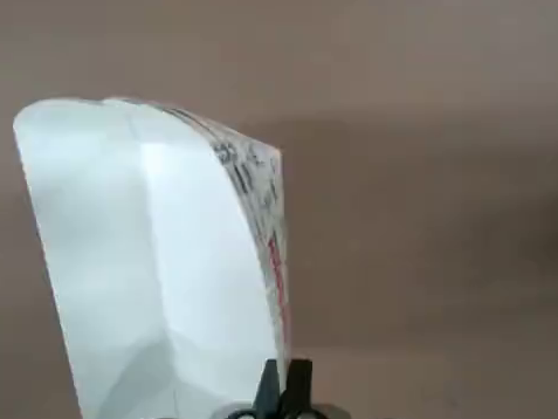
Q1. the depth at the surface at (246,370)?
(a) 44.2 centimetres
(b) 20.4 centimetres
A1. (b) 20.4 centimetres

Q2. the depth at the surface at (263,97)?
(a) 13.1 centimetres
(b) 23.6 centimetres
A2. (b) 23.6 centimetres

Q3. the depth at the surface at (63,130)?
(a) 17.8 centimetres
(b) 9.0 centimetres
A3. (a) 17.8 centimetres

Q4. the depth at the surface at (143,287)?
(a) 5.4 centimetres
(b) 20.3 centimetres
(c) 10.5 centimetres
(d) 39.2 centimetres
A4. (b) 20.3 centimetres

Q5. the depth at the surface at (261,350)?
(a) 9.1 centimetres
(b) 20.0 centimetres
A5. (b) 20.0 centimetres

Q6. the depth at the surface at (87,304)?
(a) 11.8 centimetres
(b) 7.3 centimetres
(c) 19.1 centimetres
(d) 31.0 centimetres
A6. (c) 19.1 centimetres

